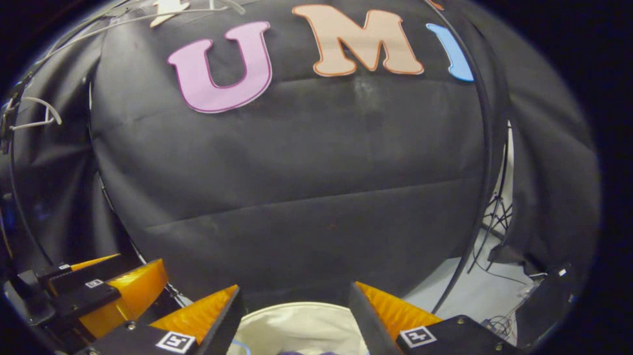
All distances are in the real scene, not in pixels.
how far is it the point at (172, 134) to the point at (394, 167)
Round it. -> 59cm.
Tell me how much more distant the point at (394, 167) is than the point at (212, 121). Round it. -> 9cm.
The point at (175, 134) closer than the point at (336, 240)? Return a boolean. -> True
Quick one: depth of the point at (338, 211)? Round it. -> 53cm.
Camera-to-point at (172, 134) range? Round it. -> 43cm.
